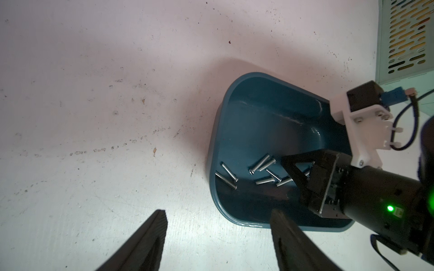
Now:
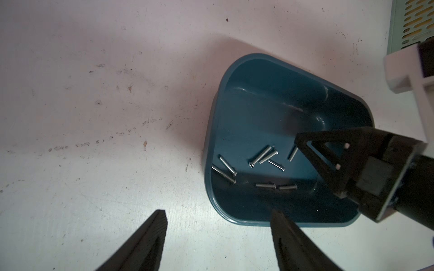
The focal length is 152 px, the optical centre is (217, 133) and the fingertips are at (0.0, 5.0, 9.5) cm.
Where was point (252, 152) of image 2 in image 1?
[252, 160]
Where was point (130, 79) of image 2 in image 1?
[143, 93]
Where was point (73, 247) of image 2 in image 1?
[85, 246]
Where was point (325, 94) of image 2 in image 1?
[319, 107]
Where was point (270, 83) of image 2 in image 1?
[268, 97]
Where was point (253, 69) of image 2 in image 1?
[253, 86]
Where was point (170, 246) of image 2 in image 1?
[174, 248]
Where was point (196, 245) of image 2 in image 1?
[199, 249]
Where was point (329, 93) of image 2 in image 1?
[323, 107]
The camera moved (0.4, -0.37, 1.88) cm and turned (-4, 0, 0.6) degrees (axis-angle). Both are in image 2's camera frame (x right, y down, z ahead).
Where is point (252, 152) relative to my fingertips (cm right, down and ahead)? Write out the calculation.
Same point in image 1: (252, 160)
Lens distortion: small
With the camera's turn undone = (252, 160) rotated by (4, 0, -0.6) degrees = (252, 149)
Disparity in y = 149 - 152 = -3 px, too small to triangulate
Depth by eye ≈ 22.5 cm
Right of the camera ≈ 5.3 cm
Down from the camera ≈ 2.7 cm
From the fingertips = (right, down, depth) - fingertips = (5.3, 2.7, 22.5) - (0.0, 5.0, 9.5) = (5.3, -2.3, 13.0) cm
Would closing now pinch that exact spot? no
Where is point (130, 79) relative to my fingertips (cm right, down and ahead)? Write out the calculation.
Same point in image 1: (143, 93)
Lens distortion: small
With the camera's turn undone = (143, 93) rotated by (4, 0, -0.6) degrees = (141, 82)
Disparity in x = 141 - 130 = 11 px
Pixels from centre = 141 - 217 = -76 px
Depth = (focal length × move right - pixels from centre × move ahead) / disparity = (152 × 0.4 - (-76) × 1.88) / 11 = (60.8 - (-142.88)) / 11 = 203.68 / 11 = 18.5 cm
Right of the camera ≈ -10.6 cm
Down from the camera ≈ -6.1 cm
From the fingertips = (right, down, depth) - fingertips = (-10.6, -6.1, 18.5) - (0.0, 5.0, 9.5) = (-10.6, -11.1, 9.0) cm
Would closing now pinch that exact spot? no
